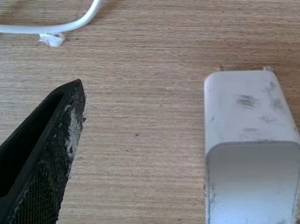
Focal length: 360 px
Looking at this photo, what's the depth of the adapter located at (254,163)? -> 10.1 cm
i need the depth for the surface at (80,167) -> 16.2 cm
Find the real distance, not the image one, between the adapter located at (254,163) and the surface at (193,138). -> 5.4 cm
